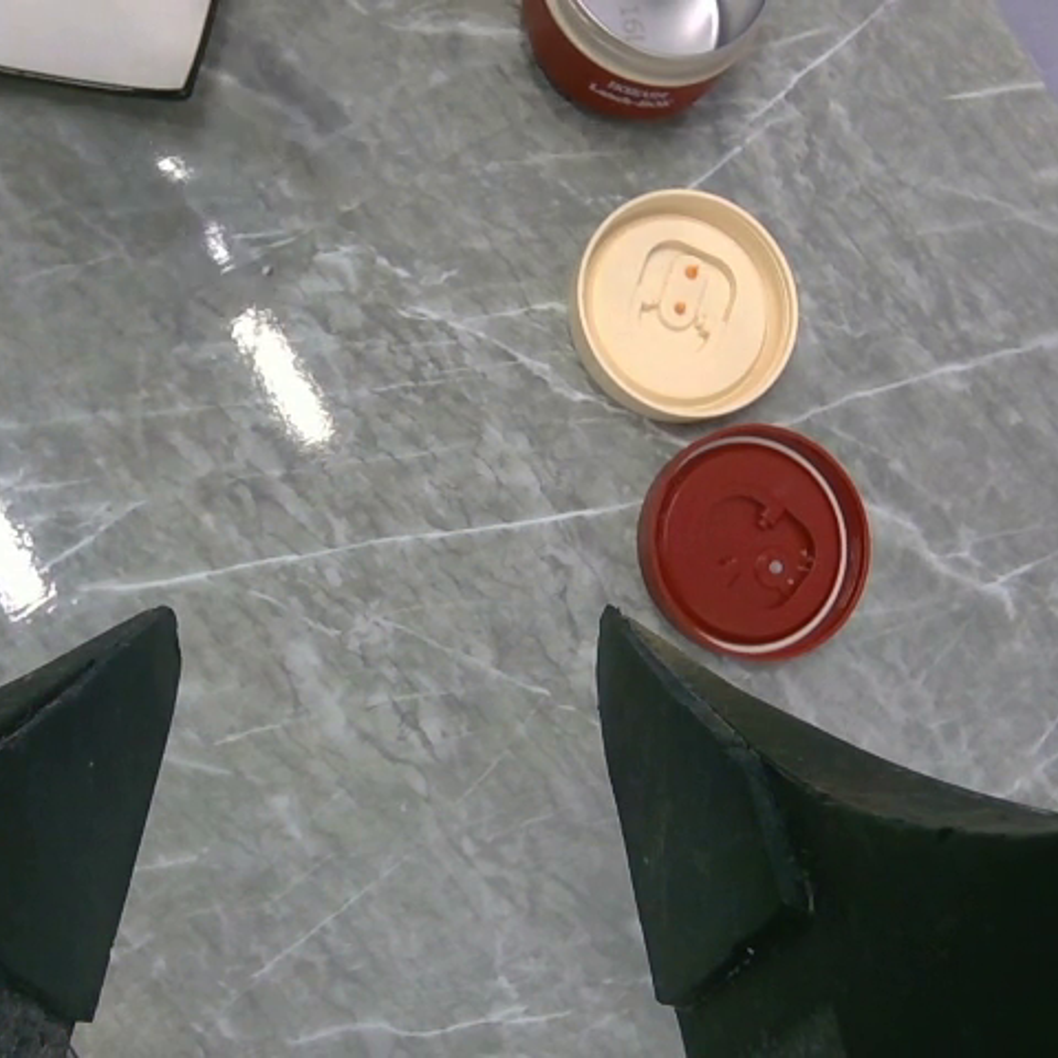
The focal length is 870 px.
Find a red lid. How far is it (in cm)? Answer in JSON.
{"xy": [752, 534], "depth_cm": 44.0}
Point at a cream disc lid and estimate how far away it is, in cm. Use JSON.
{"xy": [684, 318], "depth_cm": 44.4}
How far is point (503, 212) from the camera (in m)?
0.441
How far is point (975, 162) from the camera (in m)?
0.485
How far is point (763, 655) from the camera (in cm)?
43.0
